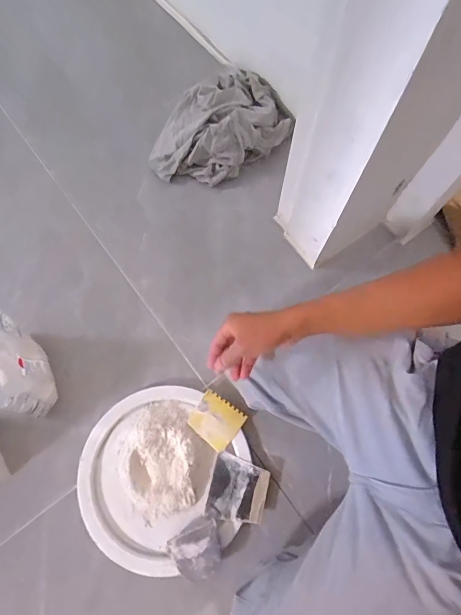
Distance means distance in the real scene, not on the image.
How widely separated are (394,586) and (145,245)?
2.344 ft

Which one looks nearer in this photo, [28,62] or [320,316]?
[320,316]

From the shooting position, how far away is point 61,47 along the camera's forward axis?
1.270 metres

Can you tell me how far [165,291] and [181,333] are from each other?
4.04 inches

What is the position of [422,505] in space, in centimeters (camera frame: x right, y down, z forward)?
(21.9, 22.5, 43.5)

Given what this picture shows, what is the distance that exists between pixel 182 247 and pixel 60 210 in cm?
29.4

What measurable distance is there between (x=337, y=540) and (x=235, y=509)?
231 millimetres

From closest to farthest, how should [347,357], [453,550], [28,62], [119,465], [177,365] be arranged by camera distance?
[453,550] < [347,357] < [119,465] < [177,365] < [28,62]

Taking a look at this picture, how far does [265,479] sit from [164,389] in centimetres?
24.3

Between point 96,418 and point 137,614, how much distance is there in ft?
1.197

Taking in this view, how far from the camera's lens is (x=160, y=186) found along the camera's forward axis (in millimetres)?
859

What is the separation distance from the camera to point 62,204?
0.874 m

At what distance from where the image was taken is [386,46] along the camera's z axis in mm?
395

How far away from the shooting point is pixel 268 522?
0.667 m

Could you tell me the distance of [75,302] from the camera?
2.732ft

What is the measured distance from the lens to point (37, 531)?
2.344 ft

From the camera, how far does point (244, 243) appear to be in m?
0.870

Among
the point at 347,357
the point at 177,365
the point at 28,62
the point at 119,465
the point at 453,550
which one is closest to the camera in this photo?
the point at 453,550

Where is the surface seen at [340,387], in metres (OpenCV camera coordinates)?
(0.145, 0.105, 0.506)

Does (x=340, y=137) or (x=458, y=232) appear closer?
(x=340, y=137)

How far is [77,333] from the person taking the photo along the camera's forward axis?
0.801 m

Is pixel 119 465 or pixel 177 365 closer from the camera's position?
pixel 119 465

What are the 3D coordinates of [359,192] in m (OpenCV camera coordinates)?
(0.221, -0.198, 0.657)
